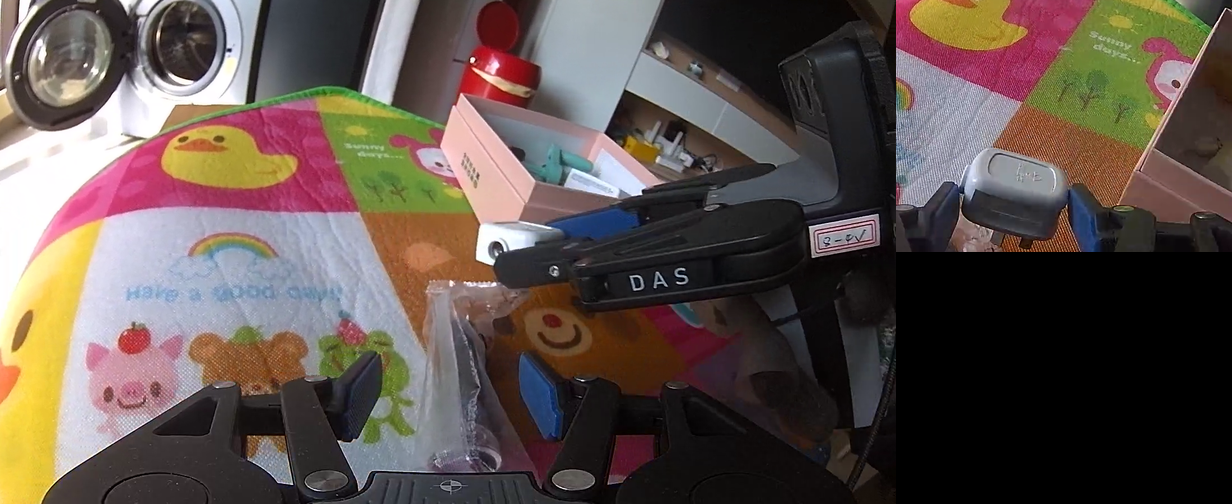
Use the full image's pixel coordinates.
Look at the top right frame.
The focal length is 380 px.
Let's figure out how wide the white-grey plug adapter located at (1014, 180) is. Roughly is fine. A grasp on the white-grey plug adapter located at (1014, 180) requires a jaw opening of about 4 centimetres.
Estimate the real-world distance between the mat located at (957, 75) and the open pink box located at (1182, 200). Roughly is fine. From the mat located at (957, 75) to the open pink box located at (1182, 200) it is 20 centimetres.
